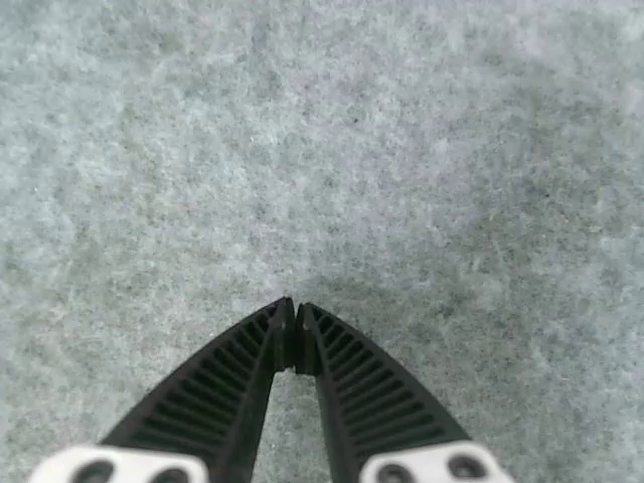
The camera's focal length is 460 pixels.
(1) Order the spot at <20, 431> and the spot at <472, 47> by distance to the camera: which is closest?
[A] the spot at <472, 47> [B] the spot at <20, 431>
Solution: B
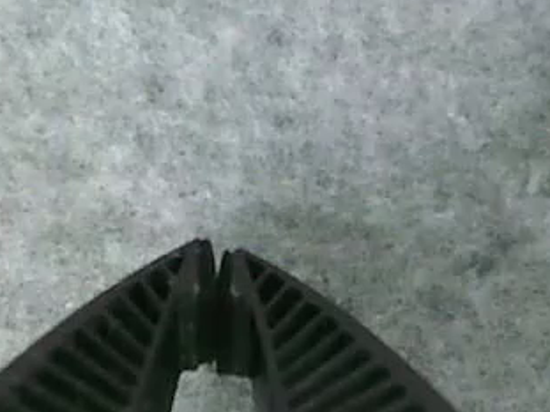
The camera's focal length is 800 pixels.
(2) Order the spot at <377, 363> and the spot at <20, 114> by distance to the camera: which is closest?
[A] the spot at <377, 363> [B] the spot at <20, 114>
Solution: A
